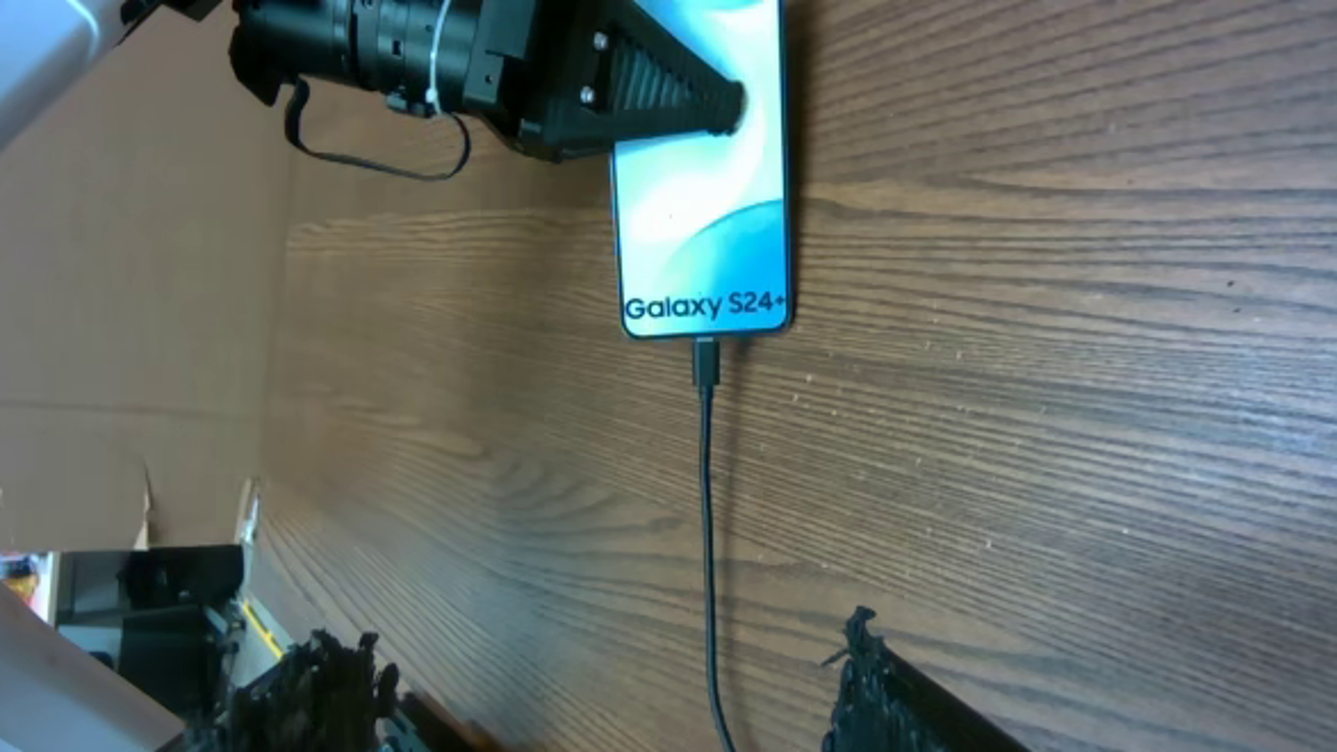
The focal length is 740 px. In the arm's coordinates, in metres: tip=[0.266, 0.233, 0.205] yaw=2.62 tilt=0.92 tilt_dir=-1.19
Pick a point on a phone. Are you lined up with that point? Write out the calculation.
Phone: at (700, 183)
Spot straight below the gripper: (1080, 556)
Gap right in the image ~ -0.127 m
Gap up in the image ~ 0.152 m
Image right, in the arm's axes = (cos(yaw), sin(yaw)) = (cos(2.62), sin(2.62)) = (-0.867, 0.498)
Image up, in the arm's axes = (-sin(yaw), cos(yaw)) = (-0.498, -0.867)
Move = gap right * image right + gap up * image up = -0.127 * (-0.867, 0.498) + 0.152 * (-0.498, -0.867) = (0.034, -0.195) m
New position = tip + move = (0.266, 0.233) + (0.034, -0.195) = (0.300, 0.038) m
Distance to move = sqrt(0.034**2 + (-0.195)**2) = 0.198 m
Lined up (within 0.02 m)? 0.198 >= 0.02, so no
